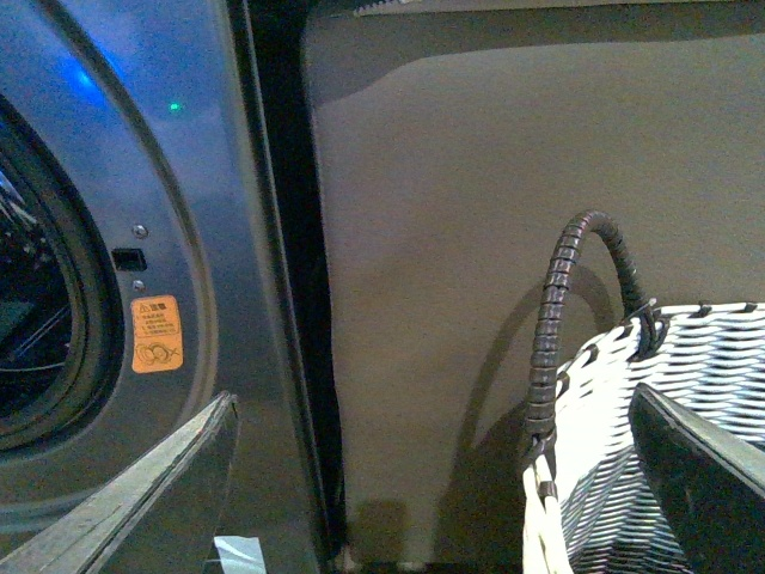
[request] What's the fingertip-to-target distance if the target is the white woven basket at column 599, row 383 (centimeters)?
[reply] 22.1 cm.
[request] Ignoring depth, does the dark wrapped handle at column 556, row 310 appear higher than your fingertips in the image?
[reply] Yes.
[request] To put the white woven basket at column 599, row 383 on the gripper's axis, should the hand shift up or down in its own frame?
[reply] It's down.
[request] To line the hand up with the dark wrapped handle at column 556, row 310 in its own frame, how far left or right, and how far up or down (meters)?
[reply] It's 0.066 m right and 0.039 m down.
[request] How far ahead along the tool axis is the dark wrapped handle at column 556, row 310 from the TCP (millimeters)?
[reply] The dark wrapped handle at column 556, row 310: 97 mm.
